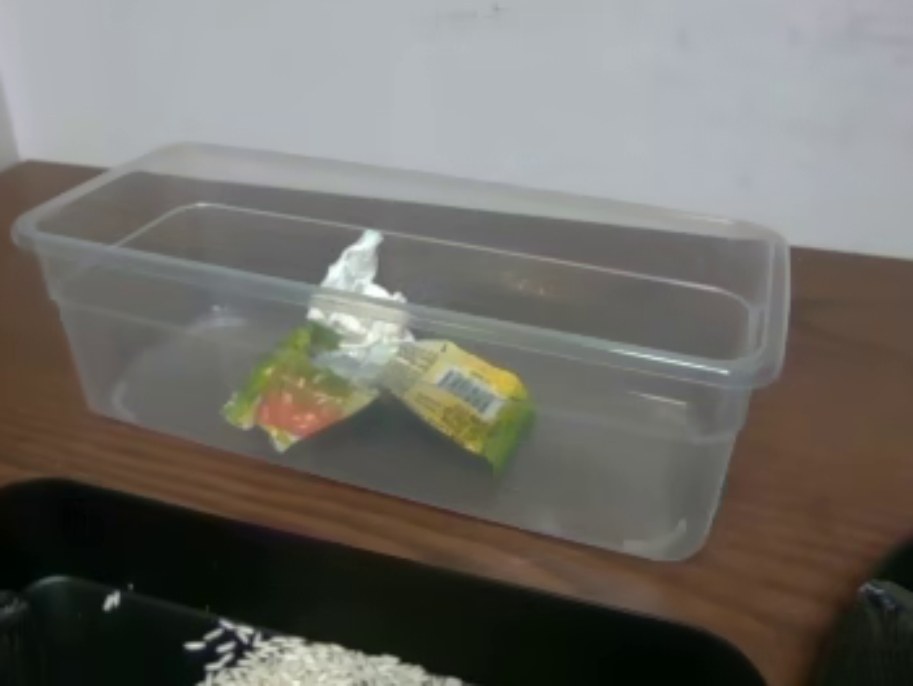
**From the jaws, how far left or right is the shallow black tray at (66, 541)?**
Left by 14 cm

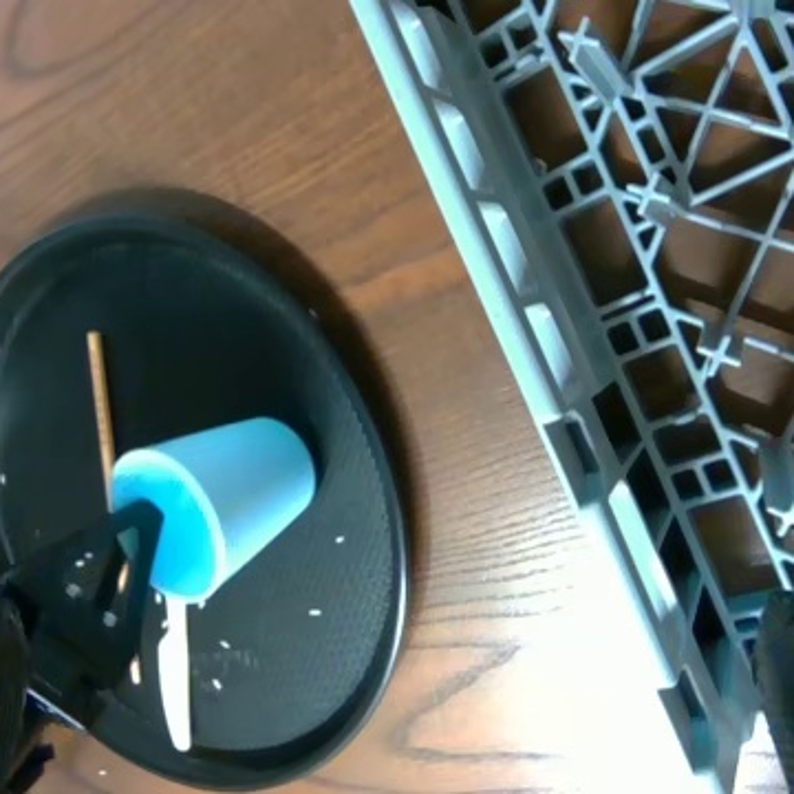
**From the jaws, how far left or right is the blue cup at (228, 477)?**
Left by 8 cm

